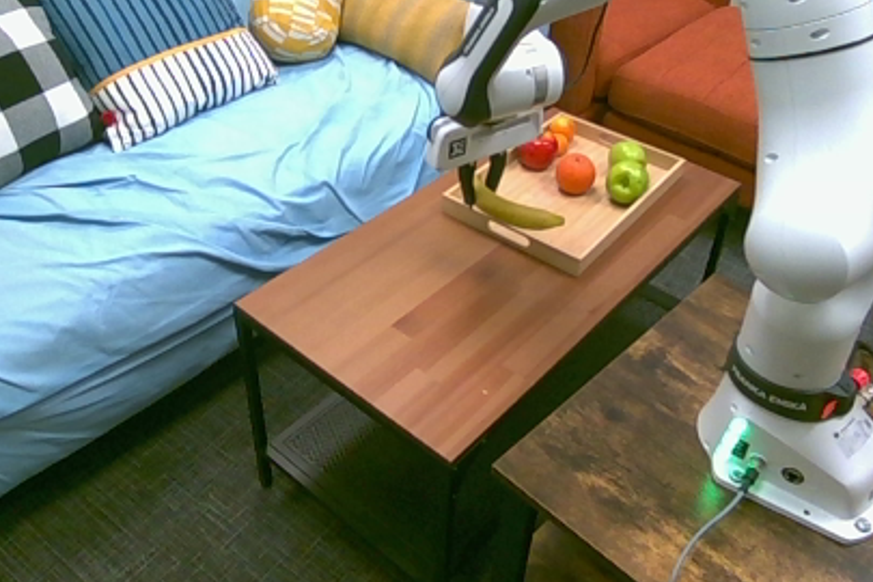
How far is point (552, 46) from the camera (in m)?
1.144
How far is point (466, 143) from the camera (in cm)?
128.0
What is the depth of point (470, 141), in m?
1.283
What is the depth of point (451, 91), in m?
1.104
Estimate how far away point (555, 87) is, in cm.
113.9
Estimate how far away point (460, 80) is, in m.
1.090
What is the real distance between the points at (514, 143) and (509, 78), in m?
0.243
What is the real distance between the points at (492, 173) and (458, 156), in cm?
9.9
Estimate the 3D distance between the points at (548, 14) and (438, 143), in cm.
32.1
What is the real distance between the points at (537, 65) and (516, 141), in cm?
22.7
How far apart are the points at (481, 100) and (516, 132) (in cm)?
25.4
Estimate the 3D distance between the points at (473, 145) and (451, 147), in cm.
3.8
